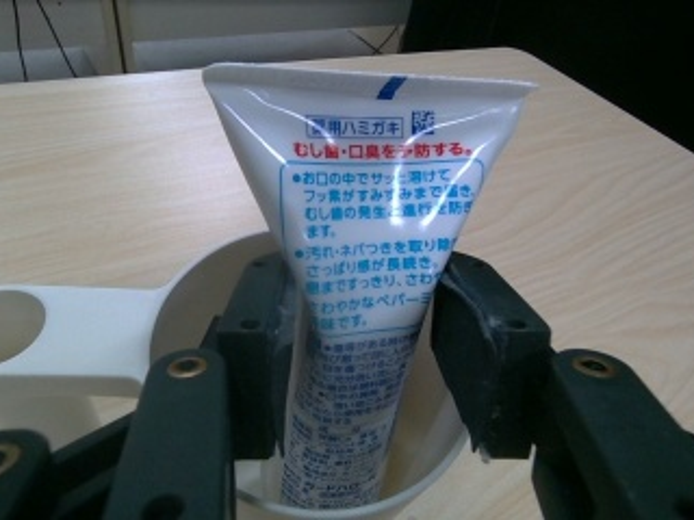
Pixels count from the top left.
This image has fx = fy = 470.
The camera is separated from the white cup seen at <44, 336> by 9.3 centimetres.
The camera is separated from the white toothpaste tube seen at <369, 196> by 8.4 centimetres.
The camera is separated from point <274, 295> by 8.1 centimetres.
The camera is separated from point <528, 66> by 51.3 centimetres.
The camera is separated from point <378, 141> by 8.3 centimetres.
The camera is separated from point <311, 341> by 8.9 centimetres.
